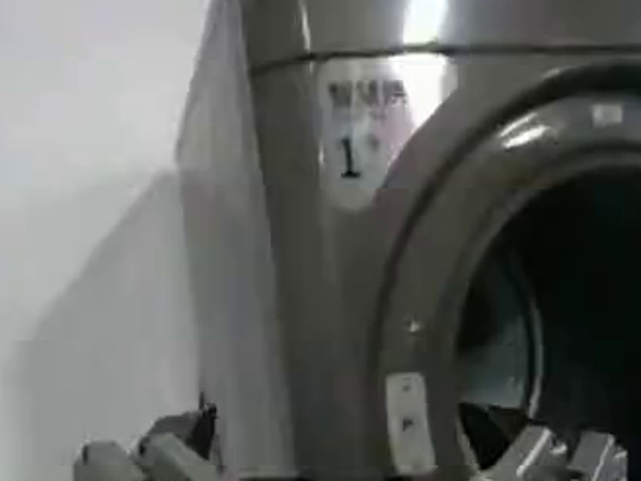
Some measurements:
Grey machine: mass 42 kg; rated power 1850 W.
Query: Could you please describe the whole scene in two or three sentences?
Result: A grey front-loading laundry machine stands beside a plain white wall, with its round opening dark inside. A pale label with dark markings is stuck near the top of its front, and another pale label sits lower down by the opening. Parts of what look like grey robot grippers show along the bottom edge, and a shadow falls across the wall.
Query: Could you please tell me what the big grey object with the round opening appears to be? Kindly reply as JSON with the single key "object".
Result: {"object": "front-loading washer or dryer"}
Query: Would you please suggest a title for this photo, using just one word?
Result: Laundry
Query: How far away from the viewer does the dryer at (334, 20) sit? A rough figure will do. Say it as you would aloud.
Result: five hundred eighty-two millimetres
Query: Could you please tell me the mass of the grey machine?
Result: The grey machine has a mass of 42 kg.
